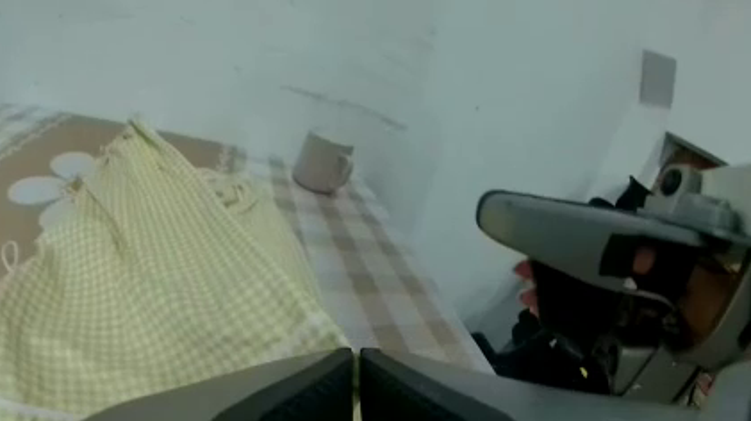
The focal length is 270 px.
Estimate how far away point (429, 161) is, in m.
0.621
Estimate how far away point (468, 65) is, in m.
0.510
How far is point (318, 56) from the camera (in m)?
0.432
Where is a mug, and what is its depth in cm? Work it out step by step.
Pixel: (321, 161)
Opposite edges: (298, 156), (350, 176)
Size in pixels = √((350 − 298)² + (176 − 156)²) = 56 px
True size ≈ 9.0 cm
Distance from the camera = focal length × true size ÷ size in pixels = 270 × 9.0 ÷ 56 = 43.4 cm
